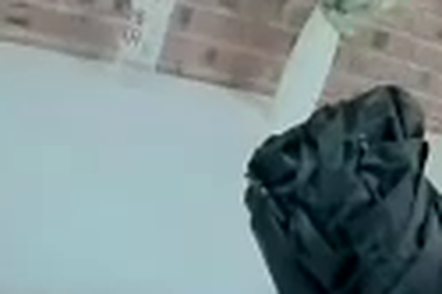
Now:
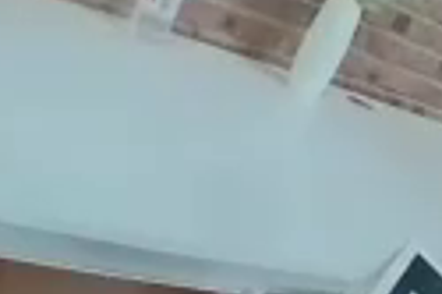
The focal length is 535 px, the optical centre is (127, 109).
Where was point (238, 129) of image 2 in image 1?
[229, 166]
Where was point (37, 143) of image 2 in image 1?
[35, 205]
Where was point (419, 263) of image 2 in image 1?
moved
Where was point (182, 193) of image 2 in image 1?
[179, 239]
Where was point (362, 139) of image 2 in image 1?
hidden
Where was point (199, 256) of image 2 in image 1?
out of view
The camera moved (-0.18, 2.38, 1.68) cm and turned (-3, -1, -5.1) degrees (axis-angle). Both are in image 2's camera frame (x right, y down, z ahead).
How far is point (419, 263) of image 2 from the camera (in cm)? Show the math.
Match in image 1: it moved, so can't triangulate
Estimated depth ≈ 22.2 cm
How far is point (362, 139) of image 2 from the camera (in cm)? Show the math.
Match in image 1: hidden, so can't triangulate
Estimated depth ≈ 81.0 cm
